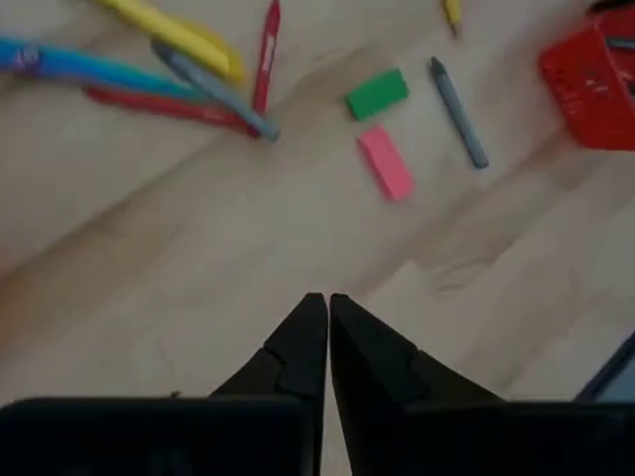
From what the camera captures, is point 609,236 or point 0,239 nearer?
point 0,239

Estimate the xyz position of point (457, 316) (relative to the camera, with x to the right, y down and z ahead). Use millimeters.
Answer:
(104, 59, 327)

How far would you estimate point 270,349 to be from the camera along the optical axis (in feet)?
0.24

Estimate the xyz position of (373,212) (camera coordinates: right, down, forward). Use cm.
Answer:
(3.8, -1.8, 29.7)

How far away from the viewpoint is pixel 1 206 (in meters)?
0.21

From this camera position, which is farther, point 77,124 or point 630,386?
point 630,386

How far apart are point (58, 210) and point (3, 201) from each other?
0.03 metres

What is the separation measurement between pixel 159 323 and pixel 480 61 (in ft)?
0.97

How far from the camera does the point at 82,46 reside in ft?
0.73

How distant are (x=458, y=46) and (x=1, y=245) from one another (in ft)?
1.06

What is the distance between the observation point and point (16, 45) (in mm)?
204

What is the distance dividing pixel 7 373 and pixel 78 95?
0.498ft

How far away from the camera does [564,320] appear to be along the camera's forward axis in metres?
0.37

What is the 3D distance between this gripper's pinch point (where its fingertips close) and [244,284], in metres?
0.16

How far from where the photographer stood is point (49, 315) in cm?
21.9

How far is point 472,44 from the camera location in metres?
0.33

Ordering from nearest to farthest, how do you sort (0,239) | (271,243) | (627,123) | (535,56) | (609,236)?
1. (0,239)
2. (271,243)
3. (627,123)
4. (535,56)
5. (609,236)

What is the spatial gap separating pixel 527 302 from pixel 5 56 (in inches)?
15.14

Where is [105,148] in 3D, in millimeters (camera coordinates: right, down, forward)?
(-117, -49, 229)

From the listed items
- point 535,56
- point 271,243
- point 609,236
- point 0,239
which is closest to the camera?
point 0,239

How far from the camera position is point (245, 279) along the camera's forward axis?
26.2 centimetres

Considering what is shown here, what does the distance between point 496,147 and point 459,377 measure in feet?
1.02

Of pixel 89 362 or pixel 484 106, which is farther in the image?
pixel 484 106

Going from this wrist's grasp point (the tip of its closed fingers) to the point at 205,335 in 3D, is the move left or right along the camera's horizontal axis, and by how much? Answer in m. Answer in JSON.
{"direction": "left", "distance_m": 0.070}

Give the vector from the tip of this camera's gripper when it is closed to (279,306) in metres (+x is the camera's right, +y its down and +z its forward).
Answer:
(-0.028, 0.023, 0.161)

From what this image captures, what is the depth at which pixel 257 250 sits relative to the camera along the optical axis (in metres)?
0.27

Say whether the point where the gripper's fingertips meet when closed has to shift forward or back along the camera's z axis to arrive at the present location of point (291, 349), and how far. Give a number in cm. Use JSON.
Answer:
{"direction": "back", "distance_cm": 3.7}
